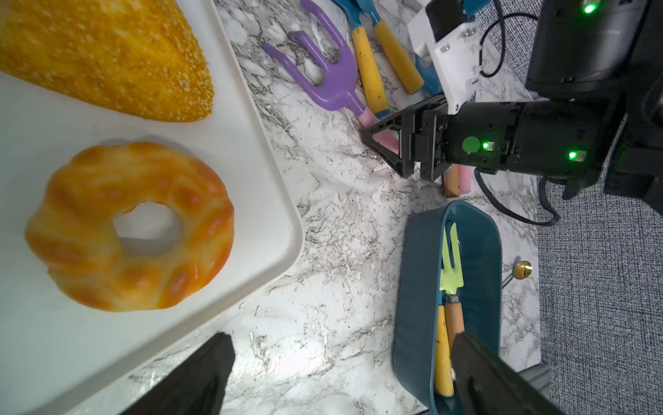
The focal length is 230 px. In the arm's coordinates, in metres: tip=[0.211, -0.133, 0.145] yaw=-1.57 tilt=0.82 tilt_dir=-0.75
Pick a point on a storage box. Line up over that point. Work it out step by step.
Storage box: at (416, 287)
Going straight down, the gripper lands at: (250, 287)
Gap right in the image ~ 0.188 m
Gap up in the image ~ -0.018 m
Image right, in the arm's axes = (cos(yaw), sin(yaw)) = (cos(-1.57), sin(-1.57)) = (0.001, -1.000)
Image up, in the arm's axes = (-sin(yaw), cos(yaw)) = (1.000, 0.001)
Move = gap right * image right + gap up * image up = 0.188 * (0.001, -1.000) + (-0.018) * (1.000, 0.001) = (-0.018, -0.188) m
New position = tip + move = (0.211, -0.133) + (-0.018, -0.188) = (0.193, -0.321) m
Length of the move = sqrt((-0.018)**2 + (-0.188)**2) = 0.189 m
Lined up before moving (within 0.02 m)? 0.189 >= 0.02, so no
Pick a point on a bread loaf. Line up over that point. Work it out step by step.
Bread loaf: at (107, 54)
Going straight down, the gripper lands at: (250, 287)
Gap right in the image ~ -0.092 m
Gap up in the image ~ 0.138 m
Image right, in the arm's axes = (cos(yaw), sin(yaw)) = (cos(-1.57), sin(-1.57)) = (0.001, -1.000)
Image up, in the arm's axes = (-sin(yaw), cos(yaw)) = (1.000, 0.001)
Move = gap right * image right + gap up * image up = -0.092 * (0.001, -1.000) + 0.138 * (1.000, 0.001) = (0.138, 0.092) m
New position = tip + move = (0.211, -0.133) + (0.138, 0.092) = (0.349, -0.041) m
Length of the move = sqrt(0.138**2 + 0.092**2) = 0.166 m
Lined up before moving (within 0.02 m)? 0.166 >= 0.02, so no
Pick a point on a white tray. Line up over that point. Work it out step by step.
White tray: at (233, 143)
Going straight down, the gripper lands at: (250, 287)
Gap right in the image ~ -0.017 m
Gap up in the image ~ 0.116 m
Image right, in the arm's axes = (cos(yaw), sin(yaw)) = (cos(-1.57), sin(-1.57)) = (0.001, -1.000)
Image up, in the arm's axes = (-sin(yaw), cos(yaw)) = (1.000, 0.001)
Move = gap right * image right + gap up * image up = -0.017 * (0.001, -1.000) + 0.116 * (1.000, 0.001) = (0.116, 0.017) m
New position = tip + move = (0.211, -0.133) + (0.116, 0.017) = (0.327, -0.116) m
Length of the move = sqrt(0.116**2 + 0.017**2) = 0.117 m
Lined up before moving (within 0.02 m)? 0.117 >= 0.02, so no
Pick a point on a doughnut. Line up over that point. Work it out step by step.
Doughnut: at (128, 226)
Going straight down, the gripper lands at: (250, 287)
Gap right in the image ~ -0.081 m
Gap up in the image ~ 0.048 m
Image right, in the arm's axes = (cos(yaw), sin(yaw)) = (cos(-1.57), sin(-1.57)) = (0.001, -1.000)
Image up, in the arm's axes = (-sin(yaw), cos(yaw)) = (1.000, 0.001)
Move = gap right * image right + gap up * image up = -0.081 * (0.001, -1.000) + 0.048 * (1.000, 0.001) = (0.048, 0.081) m
New position = tip + move = (0.211, -0.133) + (0.048, 0.081) = (0.259, -0.052) m
Length of the move = sqrt(0.048**2 + 0.081**2) = 0.094 m
Lined up before moving (within 0.02 m)? 0.094 >= 0.02, so no
